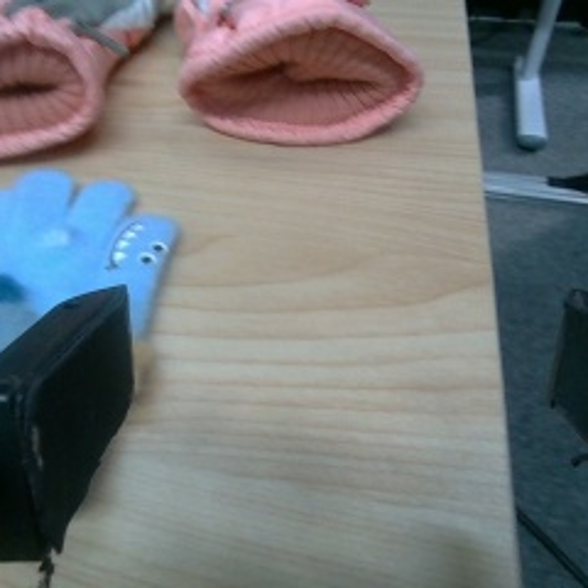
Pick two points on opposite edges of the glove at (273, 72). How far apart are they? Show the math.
Real size ≈ 9.7 cm
Edge pixels: (182, 72), (420, 72)
Size in pixels = 420 − 182 = 238 px
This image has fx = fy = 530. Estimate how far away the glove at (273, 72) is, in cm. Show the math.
Distance = focal length × real size / size in pixels = 530 × 9.7 / 238 = 21.6 cm
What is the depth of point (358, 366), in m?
0.148
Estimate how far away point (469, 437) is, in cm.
13.3
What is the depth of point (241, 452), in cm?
13.1
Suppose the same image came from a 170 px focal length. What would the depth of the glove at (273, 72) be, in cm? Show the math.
Distance = focal length × real size / size in pixels = 170 × 9.7 / 238 = 6.9 cm
